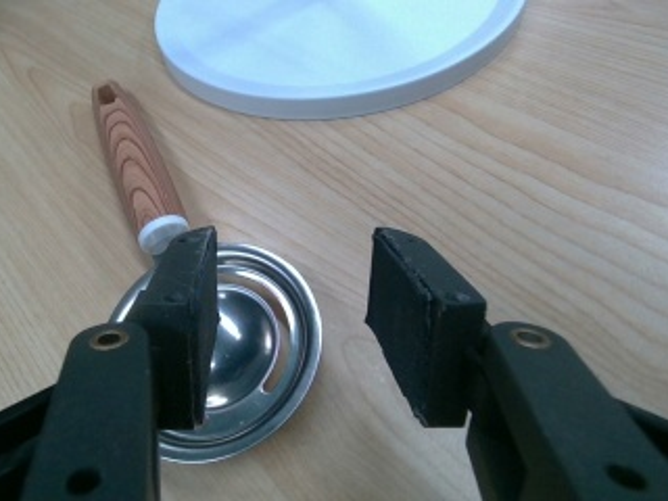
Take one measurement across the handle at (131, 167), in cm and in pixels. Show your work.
Physical span ≈ 2.1 cm
Opposite edges: (113, 175), (159, 157)
Apparent span = √((159 - 113)² + (175 - 157)²) = 49 px
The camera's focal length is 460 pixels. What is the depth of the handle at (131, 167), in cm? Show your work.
Distance from the camera = focal length · physical span / apparent span = 460 · 2.1 / 49 = 19.7 cm
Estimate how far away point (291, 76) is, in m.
0.218
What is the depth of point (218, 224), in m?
0.187
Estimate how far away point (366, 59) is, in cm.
21.5
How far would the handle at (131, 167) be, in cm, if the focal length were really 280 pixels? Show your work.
Distance from the camera = focal length · physical span / apparent span = 280 · 2.1 / 49 = 12.0 cm
